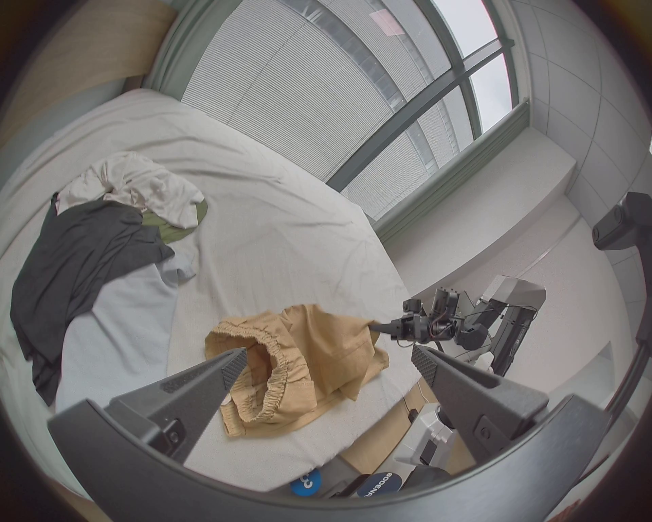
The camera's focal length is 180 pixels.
What distance separates the spot at pixel (311, 386) from the camera?
A. 12.5cm B. 45.7cm C. 23.9cm
C
Checking: how far is the spot at pixel (286, 111) from my camera right now?
A. 95.0cm B. 48.2cm C. 187.2cm
A
How far is the spot at pixel (344, 180) located from the spot at pixel (286, 111)?
A. 51.4cm B. 72.4cm
B
From the camera, how far is the spot at pixel (258, 138)?
A. 221.6cm B. 103.0cm
B
Straight-line distance, the spot at pixel (393, 279) to the spot at pixel (421, 116)?
A. 138.3cm B. 77.7cm
A
In this image, which is closer: the spot at pixel (344, 180) or the spot at pixel (393, 279)?
A. the spot at pixel (393, 279) B. the spot at pixel (344, 180)
A
Depth of the spot at pixel (421, 116) from the viewer?
A. 34.3cm B. 197.4cm C. 110.1cm D. 61.4cm
C
Let me know the depth of the spot at pixel (360, 181).
A. 79.6cm B. 153.4cm C. 295.5cm D. 569.4cm
B
